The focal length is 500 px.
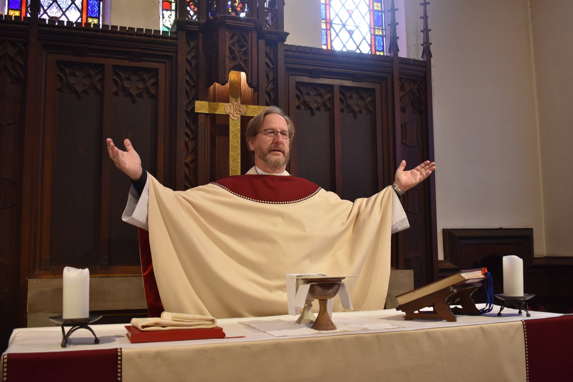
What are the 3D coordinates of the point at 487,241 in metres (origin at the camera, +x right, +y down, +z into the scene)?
(2.27, 0.57, 5.61)

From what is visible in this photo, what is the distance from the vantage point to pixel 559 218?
575cm

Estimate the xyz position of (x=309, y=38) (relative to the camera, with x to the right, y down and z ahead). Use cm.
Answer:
(27, -174, 567)

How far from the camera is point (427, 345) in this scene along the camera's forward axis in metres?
2.00

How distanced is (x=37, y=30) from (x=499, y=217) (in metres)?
5.06

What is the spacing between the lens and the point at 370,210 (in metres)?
3.77

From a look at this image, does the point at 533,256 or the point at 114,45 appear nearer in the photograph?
the point at 114,45

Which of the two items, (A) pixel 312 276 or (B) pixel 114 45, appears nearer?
(A) pixel 312 276

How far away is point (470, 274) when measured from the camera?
2350 mm

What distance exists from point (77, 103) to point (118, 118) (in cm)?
34

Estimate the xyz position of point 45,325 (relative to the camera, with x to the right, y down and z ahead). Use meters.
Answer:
(-1.71, 0.96, 3.54)

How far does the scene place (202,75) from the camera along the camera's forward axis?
14.1 ft

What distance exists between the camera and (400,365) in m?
1.95

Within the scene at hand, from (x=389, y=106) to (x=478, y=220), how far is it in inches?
72.6

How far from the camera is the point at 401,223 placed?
388 centimetres

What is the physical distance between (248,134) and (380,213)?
126cm

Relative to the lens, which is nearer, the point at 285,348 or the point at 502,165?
the point at 285,348

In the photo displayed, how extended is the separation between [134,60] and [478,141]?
390 cm

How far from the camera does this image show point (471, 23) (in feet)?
19.5

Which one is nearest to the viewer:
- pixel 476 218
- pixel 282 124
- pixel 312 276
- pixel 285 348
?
pixel 285 348

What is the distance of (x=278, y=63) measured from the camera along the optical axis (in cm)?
451

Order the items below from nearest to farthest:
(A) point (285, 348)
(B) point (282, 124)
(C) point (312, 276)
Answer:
(A) point (285, 348) → (C) point (312, 276) → (B) point (282, 124)

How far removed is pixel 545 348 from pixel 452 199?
11.7 ft
